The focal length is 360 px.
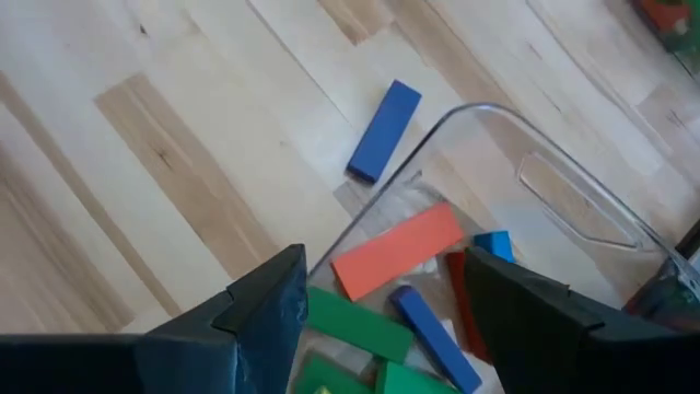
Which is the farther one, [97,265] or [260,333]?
[97,265]

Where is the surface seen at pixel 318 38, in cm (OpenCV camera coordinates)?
(-2.9, -12.3, 27.3)

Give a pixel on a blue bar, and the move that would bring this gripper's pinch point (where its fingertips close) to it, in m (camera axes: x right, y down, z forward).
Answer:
(384, 129), offset (0.010, -0.068, 0.147)

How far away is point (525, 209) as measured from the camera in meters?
0.278

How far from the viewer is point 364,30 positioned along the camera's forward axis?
28.0 cm

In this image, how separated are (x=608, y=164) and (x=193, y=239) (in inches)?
13.07

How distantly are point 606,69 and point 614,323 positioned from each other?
33.8 cm

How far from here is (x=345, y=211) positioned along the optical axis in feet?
0.835

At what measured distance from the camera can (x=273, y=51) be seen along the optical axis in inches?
10.43

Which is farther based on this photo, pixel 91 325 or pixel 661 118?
pixel 661 118

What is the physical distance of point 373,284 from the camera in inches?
9.19

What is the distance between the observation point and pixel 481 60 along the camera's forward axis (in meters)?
0.293

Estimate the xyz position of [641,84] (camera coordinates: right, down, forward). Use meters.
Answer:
(0.256, -0.103, 0.316)

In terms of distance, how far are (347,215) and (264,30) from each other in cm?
15.3

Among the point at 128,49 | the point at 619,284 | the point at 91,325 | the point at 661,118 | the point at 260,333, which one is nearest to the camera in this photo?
the point at 260,333

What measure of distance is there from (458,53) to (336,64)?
0.103 meters

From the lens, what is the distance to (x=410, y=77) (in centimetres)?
28.0

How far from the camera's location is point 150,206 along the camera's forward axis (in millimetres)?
234
